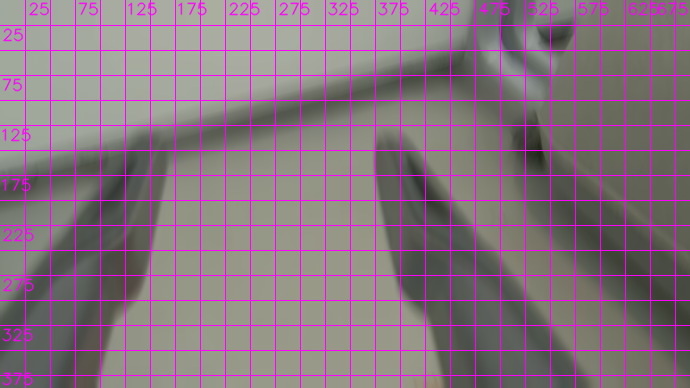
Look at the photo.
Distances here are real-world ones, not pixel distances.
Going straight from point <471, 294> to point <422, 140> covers 67.6 cm.
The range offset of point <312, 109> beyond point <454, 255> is 69.0 cm.
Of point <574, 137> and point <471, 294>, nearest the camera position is point <471, 294>.
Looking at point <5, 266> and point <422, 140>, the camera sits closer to point <5, 266>.
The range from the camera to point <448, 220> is 8.8 cm.
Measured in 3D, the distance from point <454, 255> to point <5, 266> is 61.8 cm.
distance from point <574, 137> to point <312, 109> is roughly 35.4 cm
